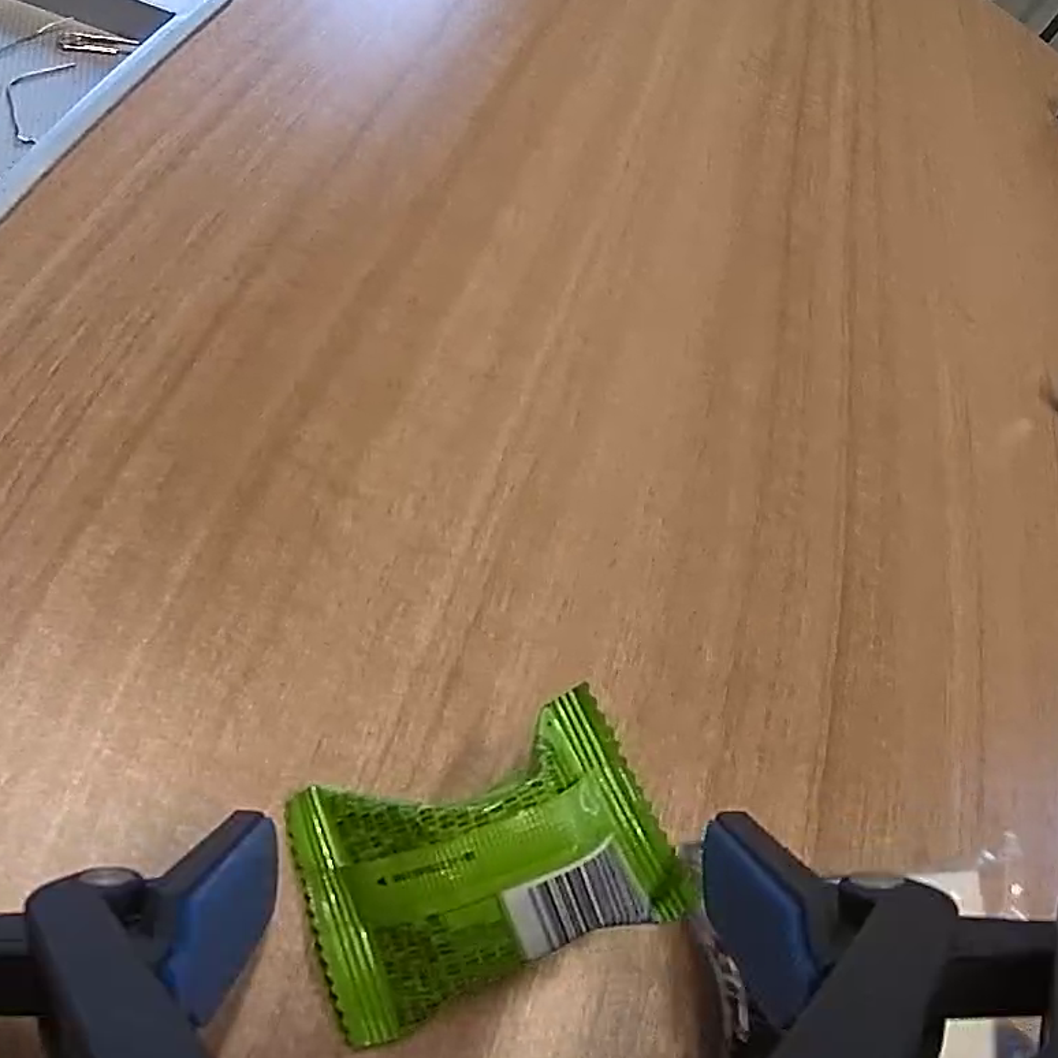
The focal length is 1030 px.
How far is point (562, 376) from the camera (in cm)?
24.8
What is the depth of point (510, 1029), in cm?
17.2
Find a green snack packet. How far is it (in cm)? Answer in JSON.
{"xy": [479, 879], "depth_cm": 15.7}
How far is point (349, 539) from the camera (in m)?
0.205
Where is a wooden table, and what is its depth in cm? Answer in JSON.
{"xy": [506, 291], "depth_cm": 25.4}
